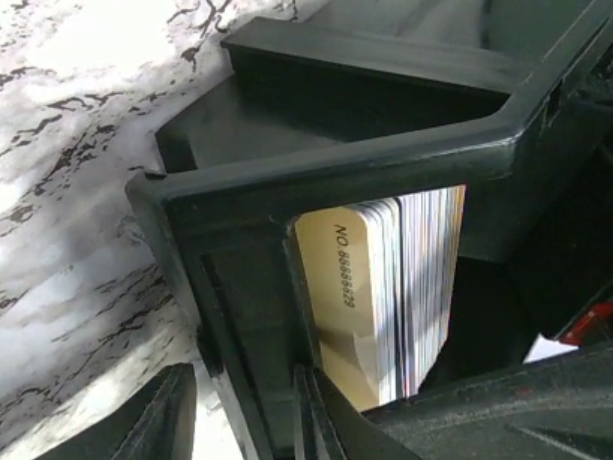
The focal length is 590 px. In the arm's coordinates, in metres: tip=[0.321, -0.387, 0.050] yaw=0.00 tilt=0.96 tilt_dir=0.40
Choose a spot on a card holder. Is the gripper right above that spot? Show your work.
Card holder: pixel (483, 81)
Spot straight below the gripper: (243, 379)
Gap right in the image ≈ 0.027 m
Gap up in the image ≈ 0.073 m
Image right, in the arm's axes = (cos(yaw), sin(yaw)) = (cos(0.00), sin(0.00)) = (1.000, 0.000)
Image up, in the arm's axes = (-sin(yaw), cos(yaw)) = (0.000, 1.000)
Move = gap right * image right + gap up * image up = 0.027 * (1.000, 0.000) + 0.073 * (0.000, 1.000) = (0.027, 0.073) m
New position = tip + move = (0.321, -0.387) + (0.027, 0.073) = (0.348, -0.314) m
Distance to move = sqrt(0.027^2 + 0.073^2) = 0.078 m
Lined up (within 0.02 m)? 0.078 >= 0.02, so no
